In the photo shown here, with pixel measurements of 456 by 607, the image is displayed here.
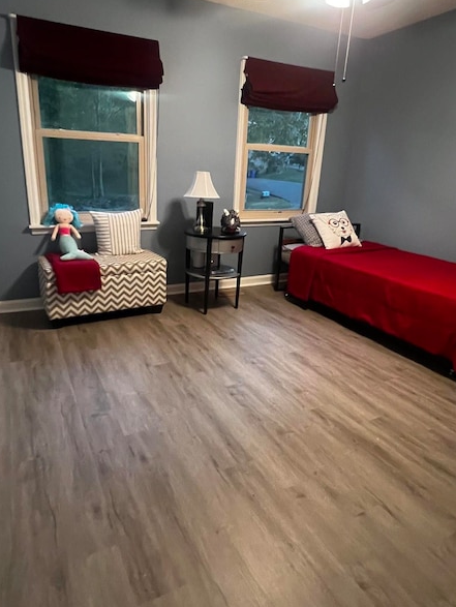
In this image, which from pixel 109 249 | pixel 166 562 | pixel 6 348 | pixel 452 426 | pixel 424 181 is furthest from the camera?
pixel 424 181

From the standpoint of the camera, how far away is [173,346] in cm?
280

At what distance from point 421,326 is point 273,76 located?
8.78 feet

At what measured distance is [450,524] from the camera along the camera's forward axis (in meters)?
1.55

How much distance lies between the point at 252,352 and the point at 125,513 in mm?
1542

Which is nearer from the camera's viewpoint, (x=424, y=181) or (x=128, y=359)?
(x=128, y=359)

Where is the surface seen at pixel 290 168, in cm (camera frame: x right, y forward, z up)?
(68, 431, 152)

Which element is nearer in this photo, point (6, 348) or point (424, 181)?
point (6, 348)

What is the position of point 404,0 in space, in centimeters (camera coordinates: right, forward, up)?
(143, 316, 248)

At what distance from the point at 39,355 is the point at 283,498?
1815 mm

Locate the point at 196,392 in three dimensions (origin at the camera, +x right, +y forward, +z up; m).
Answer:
(-0.19, 2.27, -0.52)

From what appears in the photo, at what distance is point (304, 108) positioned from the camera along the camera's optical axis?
396 cm

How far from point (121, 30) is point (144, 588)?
11.9 ft

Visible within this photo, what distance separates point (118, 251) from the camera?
327 centimetres

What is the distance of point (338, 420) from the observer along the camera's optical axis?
2115 mm

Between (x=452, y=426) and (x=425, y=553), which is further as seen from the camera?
(x=452, y=426)

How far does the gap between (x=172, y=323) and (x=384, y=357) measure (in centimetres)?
164

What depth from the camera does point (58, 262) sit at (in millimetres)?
2789

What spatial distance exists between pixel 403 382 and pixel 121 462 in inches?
71.5

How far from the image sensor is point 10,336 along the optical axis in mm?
2747

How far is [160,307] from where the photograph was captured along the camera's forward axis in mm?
3371

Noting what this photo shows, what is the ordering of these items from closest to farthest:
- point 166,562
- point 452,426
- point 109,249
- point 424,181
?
point 166,562 → point 452,426 → point 109,249 → point 424,181

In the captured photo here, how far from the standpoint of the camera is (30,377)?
2.27 m
